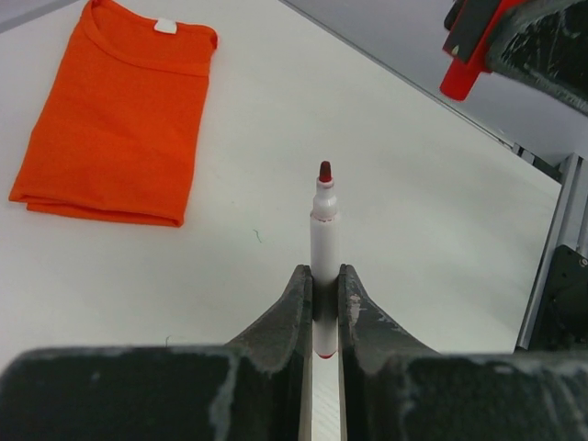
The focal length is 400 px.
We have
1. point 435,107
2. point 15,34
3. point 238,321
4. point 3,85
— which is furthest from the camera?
point 435,107

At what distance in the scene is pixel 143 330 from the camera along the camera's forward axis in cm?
36.4

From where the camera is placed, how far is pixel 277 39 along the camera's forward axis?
0.596 meters

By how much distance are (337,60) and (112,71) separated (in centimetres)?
31.1

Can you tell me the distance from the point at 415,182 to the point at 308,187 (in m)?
0.149

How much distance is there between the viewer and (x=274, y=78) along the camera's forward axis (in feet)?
1.815

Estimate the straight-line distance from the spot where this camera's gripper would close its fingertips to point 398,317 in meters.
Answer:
0.296

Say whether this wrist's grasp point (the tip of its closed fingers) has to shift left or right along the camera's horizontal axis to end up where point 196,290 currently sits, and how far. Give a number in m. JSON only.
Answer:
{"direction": "left", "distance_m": 0.105}

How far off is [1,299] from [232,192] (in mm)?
224

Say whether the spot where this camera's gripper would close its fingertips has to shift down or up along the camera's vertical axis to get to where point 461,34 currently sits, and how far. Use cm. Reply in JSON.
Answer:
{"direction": "up", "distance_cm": 7.1}

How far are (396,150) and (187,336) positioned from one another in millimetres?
352

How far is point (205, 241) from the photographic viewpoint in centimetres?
41.7

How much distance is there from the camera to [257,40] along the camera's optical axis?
0.584 metres

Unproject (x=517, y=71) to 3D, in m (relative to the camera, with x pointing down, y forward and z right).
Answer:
(-0.041, 0.103, 0.061)

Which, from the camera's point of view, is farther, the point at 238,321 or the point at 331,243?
the point at 238,321

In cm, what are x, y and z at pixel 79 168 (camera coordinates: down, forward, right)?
(-5.1, 40.8, -20.8)

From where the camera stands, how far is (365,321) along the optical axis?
0.090 m

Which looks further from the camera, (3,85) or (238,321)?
(3,85)

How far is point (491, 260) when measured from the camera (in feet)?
1.557

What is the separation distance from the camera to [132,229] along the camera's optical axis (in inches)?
16.09

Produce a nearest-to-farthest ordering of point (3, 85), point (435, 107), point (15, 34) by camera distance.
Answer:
1. point (3, 85)
2. point (15, 34)
3. point (435, 107)

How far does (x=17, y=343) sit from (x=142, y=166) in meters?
0.190

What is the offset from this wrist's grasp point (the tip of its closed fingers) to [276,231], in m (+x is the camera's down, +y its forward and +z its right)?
(-0.007, 0.289, -0.031)

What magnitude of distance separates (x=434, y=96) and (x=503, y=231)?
0.899ft

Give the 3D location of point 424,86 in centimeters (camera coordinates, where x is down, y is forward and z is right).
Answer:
(-23.6, 68.0, 23.1)

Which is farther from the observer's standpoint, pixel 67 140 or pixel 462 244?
pixel 462 244

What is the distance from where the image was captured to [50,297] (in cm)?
36.5
